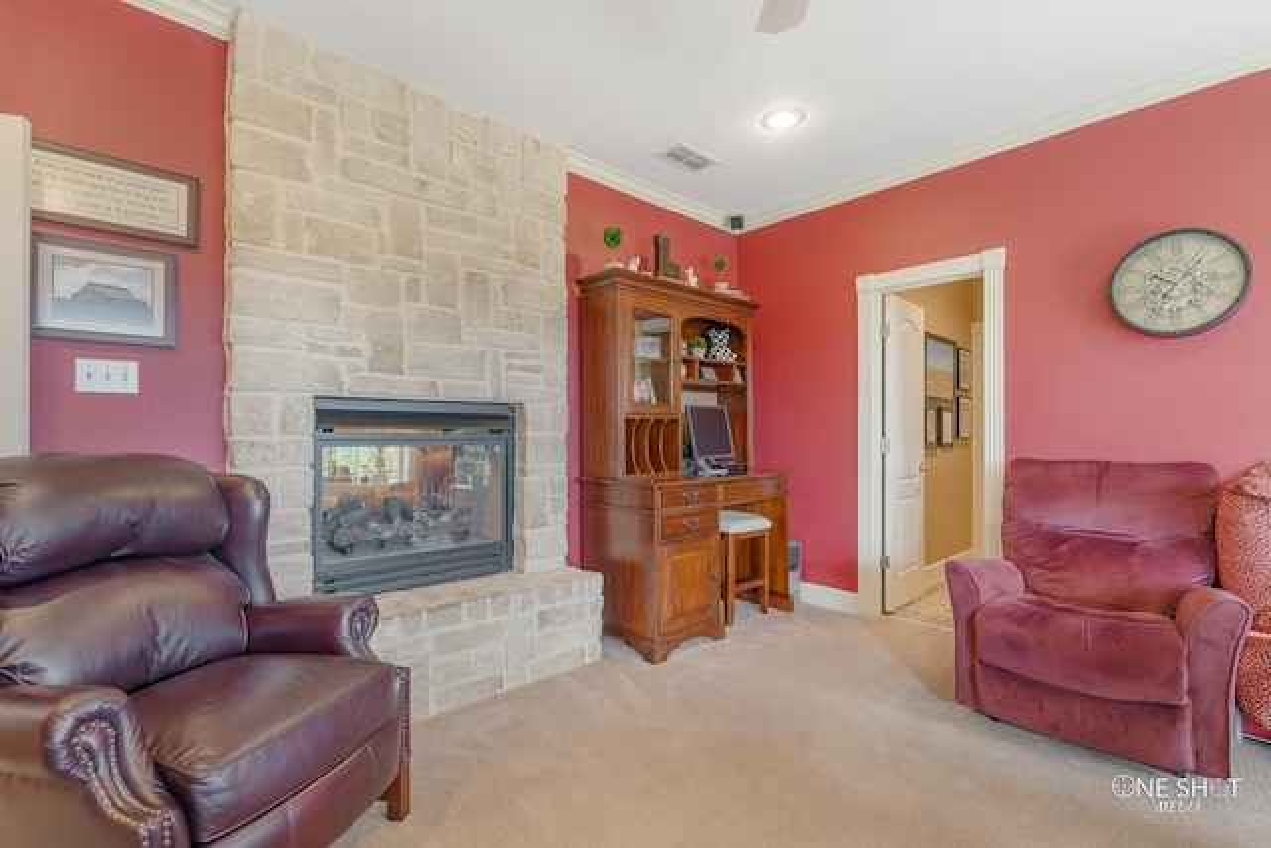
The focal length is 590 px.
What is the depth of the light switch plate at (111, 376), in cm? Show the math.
Edges: (75, 375), (139, 377)
Real size ≈ 21.9 cm
Size in the image = √((139 - 75)² + (377 - 375)²) = 64 px
Distance from the camera = focal length × real size / size in the image = 590 × 21.9 / 64 = 201.9 cm
